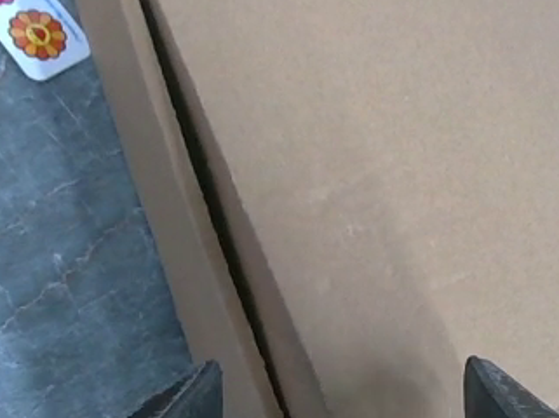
**How far away from the viewer does the spot at pixel 232,391 sit?
1. 7.5 inches
2. 54.9 inches
3. 14.5 inches
4. 28.2 inches**
1

**If you measured straight from the spot at pixel 354,359 to the spot at pixel 330,26 with a ruler, what would you get?
1. 3.5 inches
2. 1.8 inches
3. 0.9 inches
4. 0.4 inches**
1

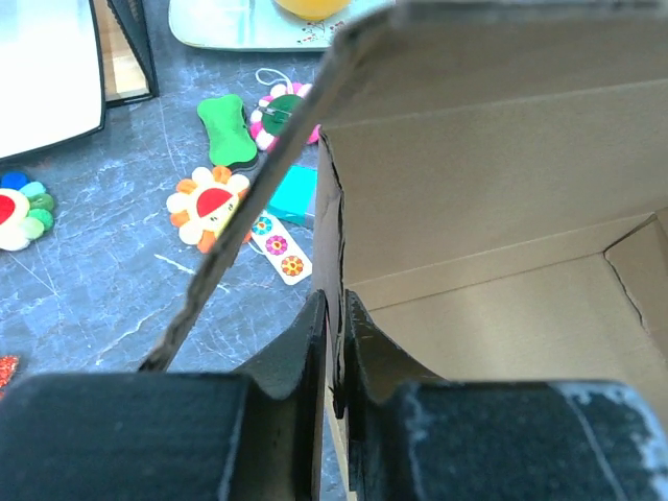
**How far away from the viewer does the spot at pixel 607,240 sit?
1. 12.2 inches
2. 23.8 inches**
1

**If you measured straight from the spot at pixel 572,224 to the spot at pixel 293,79 with a ruler, what would you get?
1. 10.9 inches
2. 5.7 inches
3. 20.9 inches
4. 3.0 inches**
1

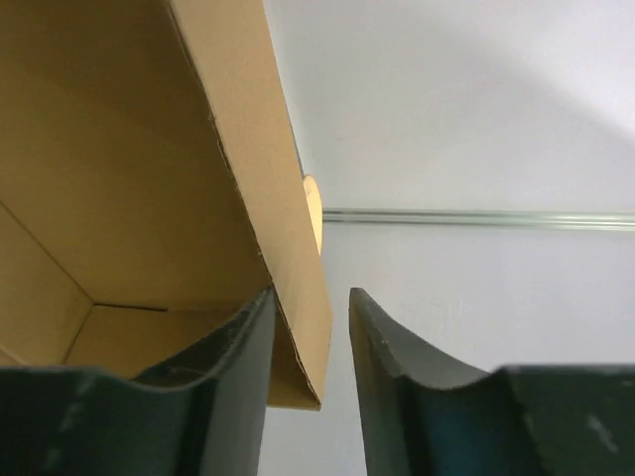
**How far away from the viewer does the spot at pixel 531,49 sit?
1. 10.5 inches
2. 23.0 inches
3. 15.5 inches**
2

**If you measured straight from the spot at pixel 474,28 to the spot at pixel 238,355 with a ruler, what would you get?
1. 7.7 inches
2. 25.7 inches
3. 11.5 inches
4. 17.2 inches**
2

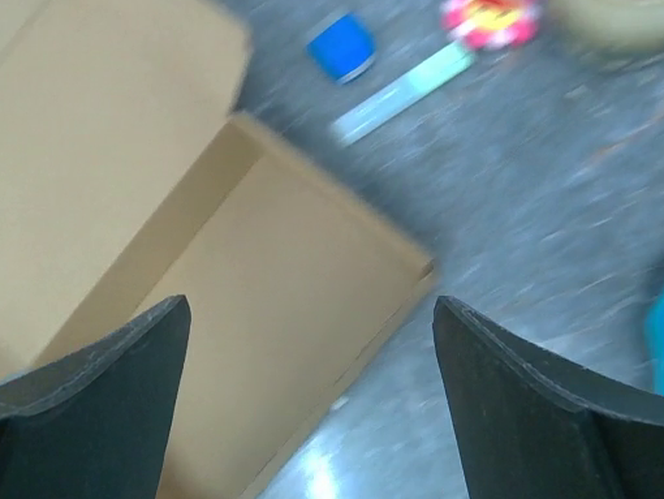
**How far away from the viewer does the spot at pixel 656,317 sit?
1. 12.6 inches
2. 8.8 inches
3. 6.1 inches
4. 4.2 inches**
1

**If you measured straight from the spot at pixel 298,395 to the spot at pixel 85,308 with a ruler, what would you get?
1. 1.5 inches
2. 3.2 inches
3. 14.8 inches
4. 6.9 inches**
4

